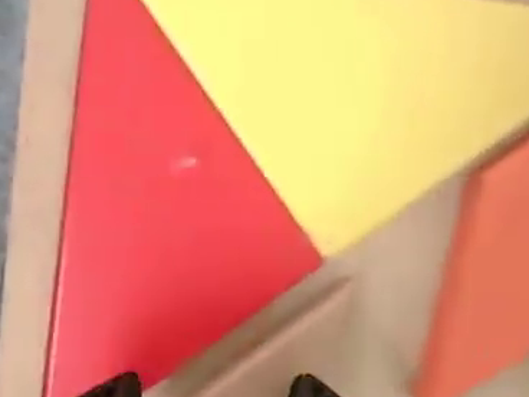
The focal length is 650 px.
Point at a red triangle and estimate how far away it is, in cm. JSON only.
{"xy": [160, 235], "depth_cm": 12.0}
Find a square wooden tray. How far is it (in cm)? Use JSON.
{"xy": [36, 207], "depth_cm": 12.0}
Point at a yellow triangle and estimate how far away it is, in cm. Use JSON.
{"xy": [360, 76], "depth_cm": 11.6}
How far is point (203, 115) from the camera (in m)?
0.12
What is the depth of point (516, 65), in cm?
11.5
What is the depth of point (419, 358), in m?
0.13
